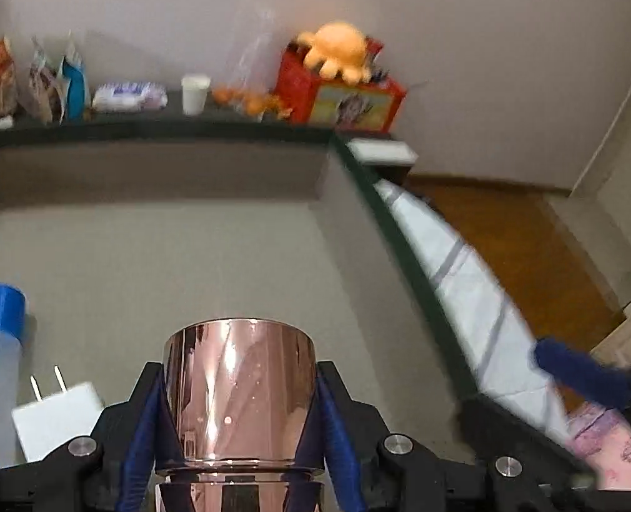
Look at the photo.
Relative to the camera, the point at <262, 234> sits at a depth of 249 millimetres.
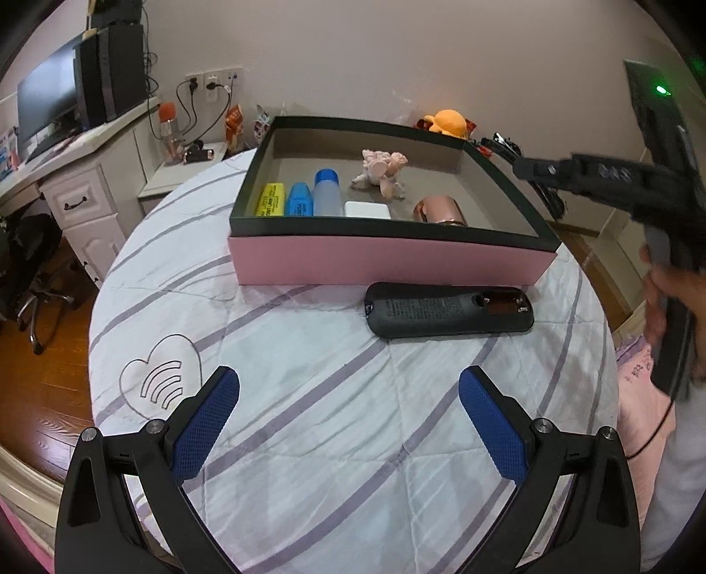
Relative to the camera, the point at <232, 313> sits at a depth of 174 millimetres.
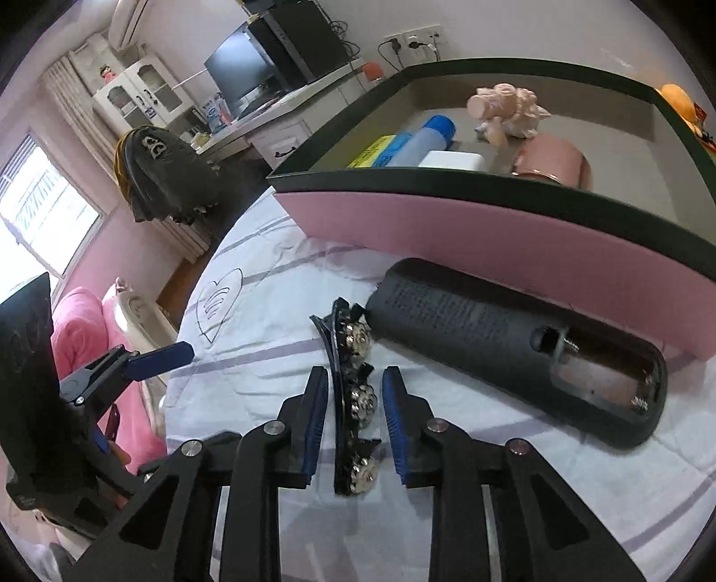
Relative to the camera, the point at <338, 104> sits at a depth of 809 millimetres.
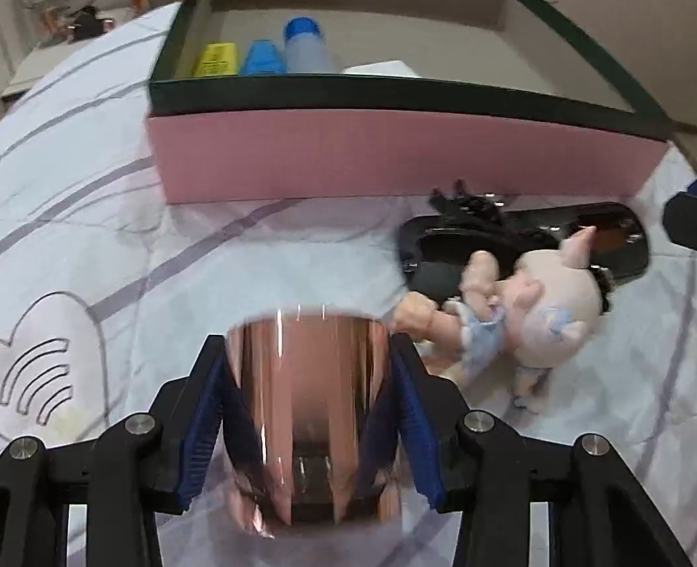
Relative to the camera, the point at <428, 294> sits at a depth of 150 millimetres.
